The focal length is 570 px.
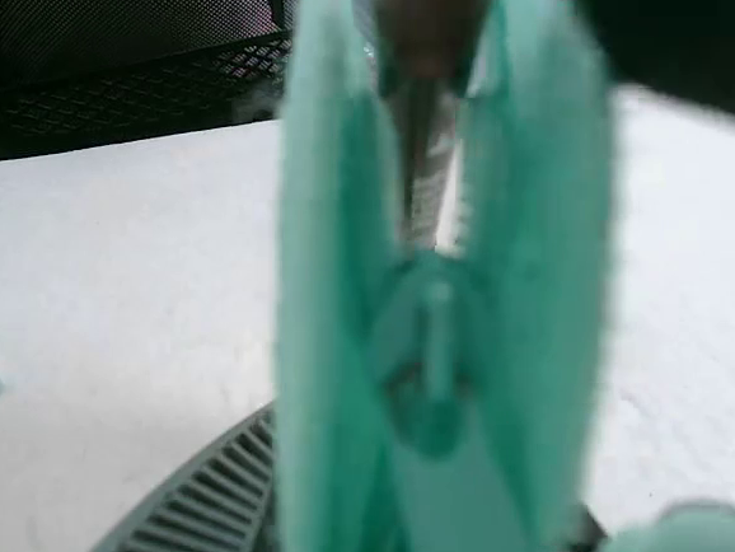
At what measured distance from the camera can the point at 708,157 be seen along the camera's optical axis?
0.46 meters

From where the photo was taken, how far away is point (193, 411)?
264 millimetres

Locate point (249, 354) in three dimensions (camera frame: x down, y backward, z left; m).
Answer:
(0.040, -0.289, 0.060)

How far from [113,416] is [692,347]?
0.29 meters

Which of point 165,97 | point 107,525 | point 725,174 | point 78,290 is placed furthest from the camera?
point 165,97

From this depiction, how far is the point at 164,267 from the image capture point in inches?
12.97

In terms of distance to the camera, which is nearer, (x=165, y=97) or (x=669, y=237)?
(x=669, y=237)

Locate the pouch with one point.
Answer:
(328, 359)

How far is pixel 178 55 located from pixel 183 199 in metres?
0.37

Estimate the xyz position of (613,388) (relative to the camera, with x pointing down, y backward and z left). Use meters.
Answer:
(0.056, -0.290, -0.123)

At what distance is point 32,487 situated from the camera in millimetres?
234

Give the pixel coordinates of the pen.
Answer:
(422, 38)

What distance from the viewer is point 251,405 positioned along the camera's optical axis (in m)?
0.27

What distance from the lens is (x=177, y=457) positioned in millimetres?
247

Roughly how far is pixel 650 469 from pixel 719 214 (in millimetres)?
226

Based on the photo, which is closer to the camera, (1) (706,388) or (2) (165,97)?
(1) (706,388)

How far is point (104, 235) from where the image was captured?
346 millimetres

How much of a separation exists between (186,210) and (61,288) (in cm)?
8.9

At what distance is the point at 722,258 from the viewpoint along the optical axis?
0.37m
